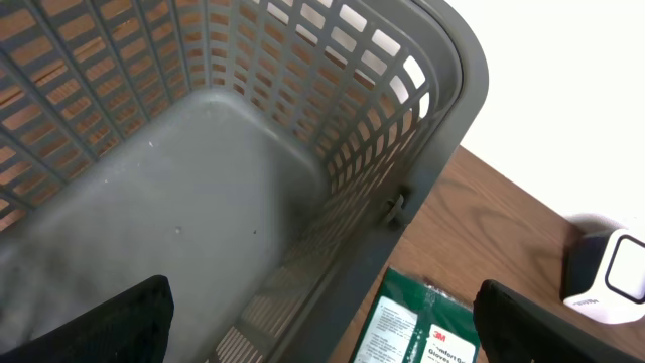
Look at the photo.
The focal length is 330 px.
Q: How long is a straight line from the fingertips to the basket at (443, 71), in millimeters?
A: 205 mm
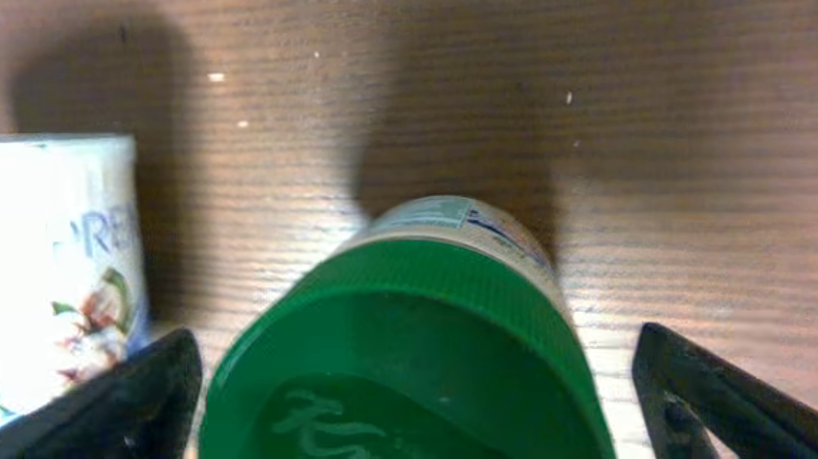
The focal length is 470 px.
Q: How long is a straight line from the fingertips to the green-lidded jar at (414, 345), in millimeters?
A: 33 mm
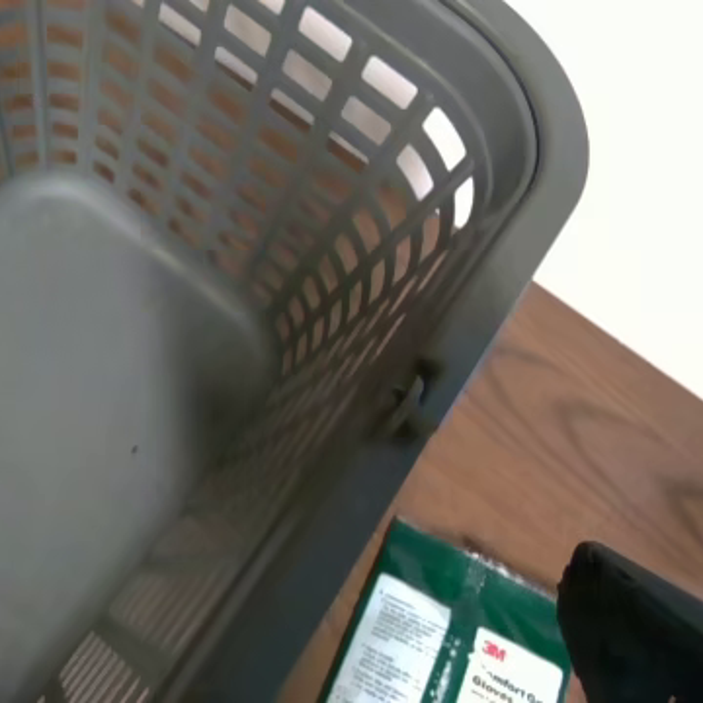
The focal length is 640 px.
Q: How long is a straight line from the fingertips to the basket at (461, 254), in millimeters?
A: 155 mm
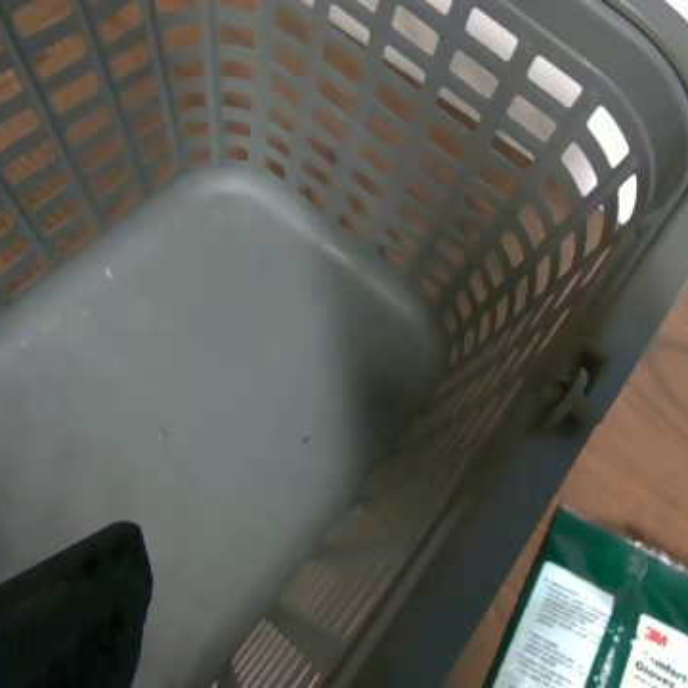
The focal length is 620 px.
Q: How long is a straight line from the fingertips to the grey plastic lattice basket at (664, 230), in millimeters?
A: 150 mm
